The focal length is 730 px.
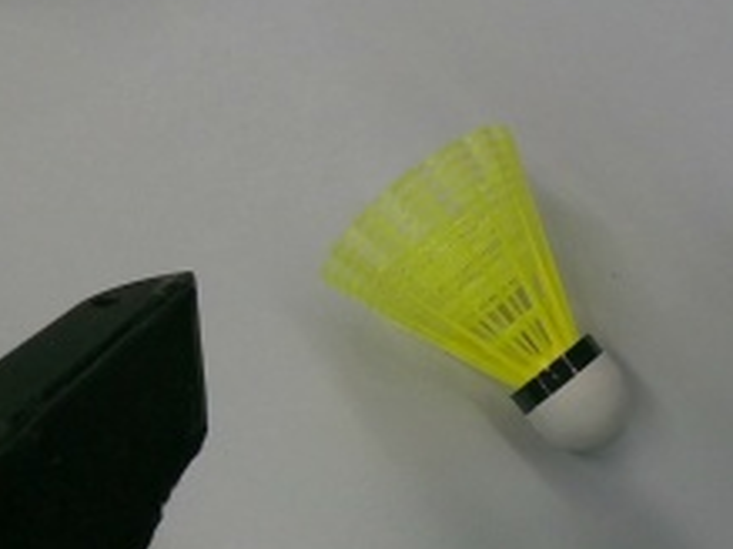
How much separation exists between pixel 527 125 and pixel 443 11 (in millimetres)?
65

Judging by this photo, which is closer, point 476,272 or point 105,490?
point 105,490

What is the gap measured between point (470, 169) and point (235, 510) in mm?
108

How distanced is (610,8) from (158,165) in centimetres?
17.4

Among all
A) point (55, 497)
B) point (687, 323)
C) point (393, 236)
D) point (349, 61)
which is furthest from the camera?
point (349, 61)

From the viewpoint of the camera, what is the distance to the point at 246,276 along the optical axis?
0.234 metres

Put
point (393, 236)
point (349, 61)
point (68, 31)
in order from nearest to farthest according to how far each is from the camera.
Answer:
point (393, 236)
point (349, 61)
point (68, 31)

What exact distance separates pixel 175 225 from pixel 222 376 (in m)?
0.057

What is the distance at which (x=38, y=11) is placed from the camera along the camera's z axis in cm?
31.3

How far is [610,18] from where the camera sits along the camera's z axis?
0.258 meters

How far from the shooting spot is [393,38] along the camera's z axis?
272mm

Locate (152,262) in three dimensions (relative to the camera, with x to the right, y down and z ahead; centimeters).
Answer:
(-6.6, -0.4, 24.4)

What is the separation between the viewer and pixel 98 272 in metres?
0.247

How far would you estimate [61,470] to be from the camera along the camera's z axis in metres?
0.071

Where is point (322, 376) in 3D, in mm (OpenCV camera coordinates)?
(-11, 29, 213)

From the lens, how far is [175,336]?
8.8 centimetres

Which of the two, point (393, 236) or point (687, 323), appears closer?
point (393, 236)

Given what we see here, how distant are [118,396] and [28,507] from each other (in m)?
0.014

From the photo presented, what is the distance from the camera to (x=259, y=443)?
20.9cm

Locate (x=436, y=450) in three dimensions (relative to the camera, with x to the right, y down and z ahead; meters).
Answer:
(0.019, 0.047, 0.196)

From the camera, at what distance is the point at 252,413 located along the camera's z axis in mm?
213

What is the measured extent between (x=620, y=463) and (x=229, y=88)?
18.7cm

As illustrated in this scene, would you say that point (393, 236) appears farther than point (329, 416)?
No
